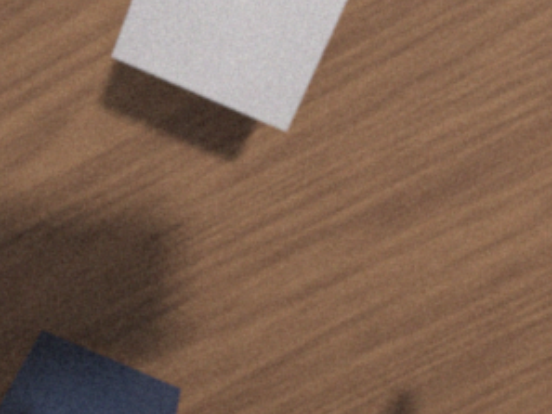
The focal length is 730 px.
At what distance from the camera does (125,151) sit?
0.671 feet

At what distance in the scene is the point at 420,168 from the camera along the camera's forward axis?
0.208 m

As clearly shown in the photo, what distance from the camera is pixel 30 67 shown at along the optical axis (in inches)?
7.72

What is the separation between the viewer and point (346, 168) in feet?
0.681

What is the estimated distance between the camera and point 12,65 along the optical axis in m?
0.196

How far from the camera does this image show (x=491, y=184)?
0.691 ft

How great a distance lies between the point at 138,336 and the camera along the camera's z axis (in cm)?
22.5

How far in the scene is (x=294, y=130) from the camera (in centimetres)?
20.4
